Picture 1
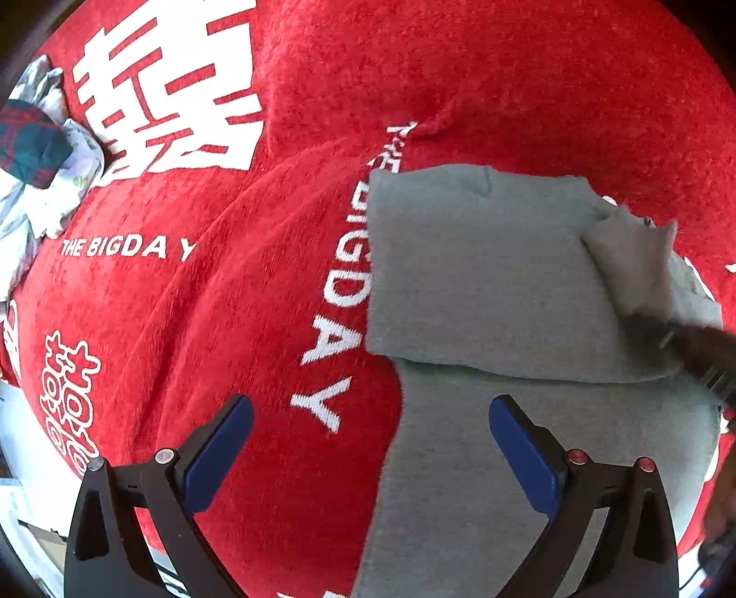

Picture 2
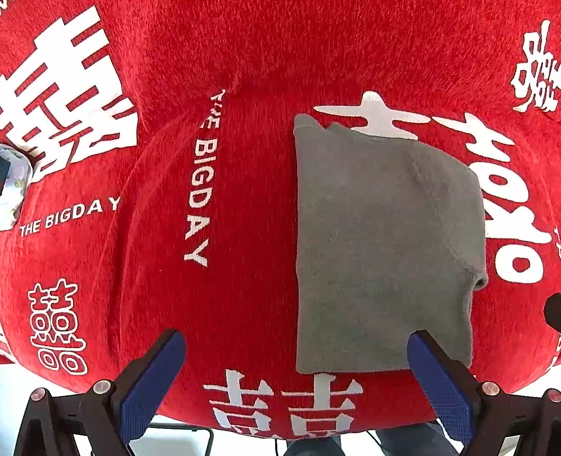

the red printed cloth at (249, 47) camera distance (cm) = 30.3
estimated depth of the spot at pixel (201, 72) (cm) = 33.7
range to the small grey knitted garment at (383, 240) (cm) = 26.6
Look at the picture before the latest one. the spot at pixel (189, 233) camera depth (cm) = 24.6
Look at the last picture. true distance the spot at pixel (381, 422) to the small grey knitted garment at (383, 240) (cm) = 25.1
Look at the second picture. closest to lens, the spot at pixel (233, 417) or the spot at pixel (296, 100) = spot at pixel (233, 417)
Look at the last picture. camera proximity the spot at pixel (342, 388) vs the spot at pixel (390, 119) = spot at pixel (342, 388)
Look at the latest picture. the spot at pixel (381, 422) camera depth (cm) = 26.9
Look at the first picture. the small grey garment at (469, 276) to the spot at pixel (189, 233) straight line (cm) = 26.9
